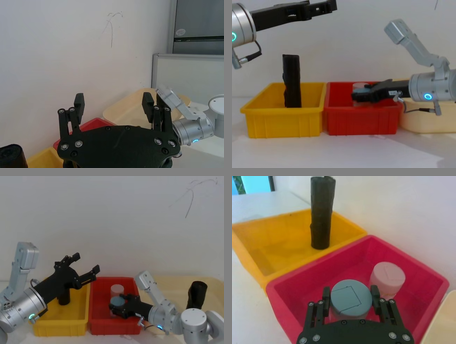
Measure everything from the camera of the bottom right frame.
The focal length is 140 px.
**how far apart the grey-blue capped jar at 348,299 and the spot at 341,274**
5.3 inches

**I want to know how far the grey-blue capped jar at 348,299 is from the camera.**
6.1 inches

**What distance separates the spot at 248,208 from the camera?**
17.7 inches

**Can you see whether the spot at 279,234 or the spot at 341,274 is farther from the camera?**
the spot at 279,234

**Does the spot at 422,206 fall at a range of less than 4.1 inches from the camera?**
no

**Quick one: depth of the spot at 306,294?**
9.7 inches

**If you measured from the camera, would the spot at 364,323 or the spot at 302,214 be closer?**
the spot at 364,323

